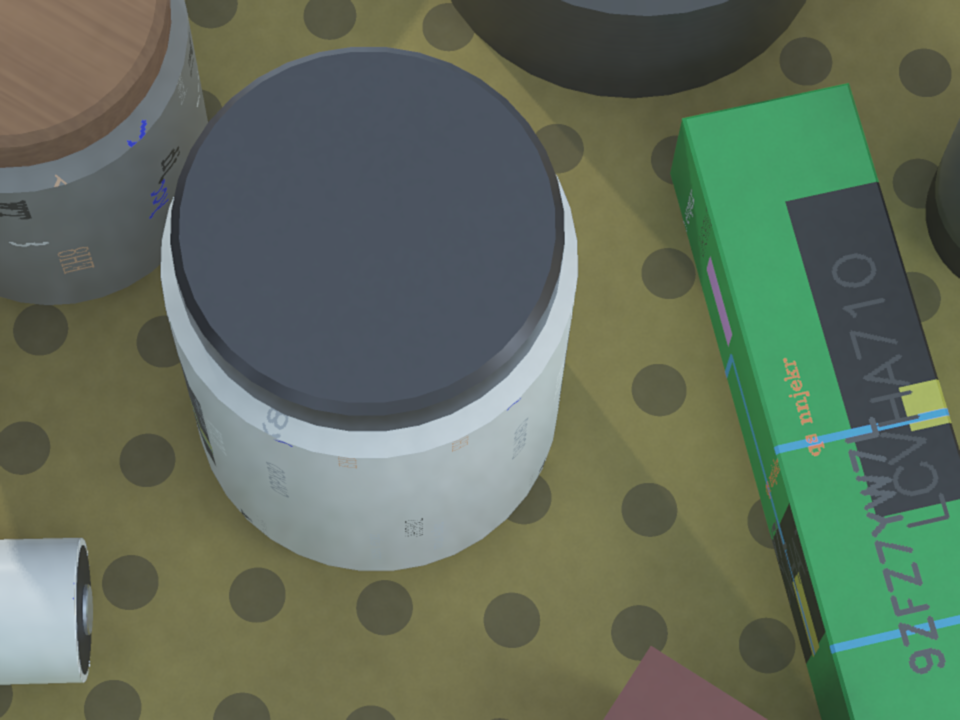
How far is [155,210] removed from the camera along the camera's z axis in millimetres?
652

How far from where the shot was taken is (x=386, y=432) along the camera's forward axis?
0.567 m

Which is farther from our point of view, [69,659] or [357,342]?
[69,659]

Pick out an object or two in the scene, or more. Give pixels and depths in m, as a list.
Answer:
- jar (371, 304): 0.559 m

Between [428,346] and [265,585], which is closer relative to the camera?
[428,346]

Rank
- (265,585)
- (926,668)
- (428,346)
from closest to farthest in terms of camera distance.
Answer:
(428,346), (926,668), (265,585)

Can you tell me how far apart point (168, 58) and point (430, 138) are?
77mm

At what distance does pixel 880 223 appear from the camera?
656 millimetres

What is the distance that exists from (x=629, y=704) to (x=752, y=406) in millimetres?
90

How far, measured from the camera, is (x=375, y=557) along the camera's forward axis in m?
0.647

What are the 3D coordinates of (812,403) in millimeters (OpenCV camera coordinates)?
(76, 10, 642)

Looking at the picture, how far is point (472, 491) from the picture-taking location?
2.021 ft

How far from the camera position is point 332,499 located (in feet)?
1.976

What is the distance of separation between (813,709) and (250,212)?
190 mm

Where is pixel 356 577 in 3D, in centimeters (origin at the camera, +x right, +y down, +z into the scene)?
(-2.9, 5.1, 66.4)

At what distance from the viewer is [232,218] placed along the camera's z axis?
564 mm

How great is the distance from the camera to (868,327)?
0.648 meters
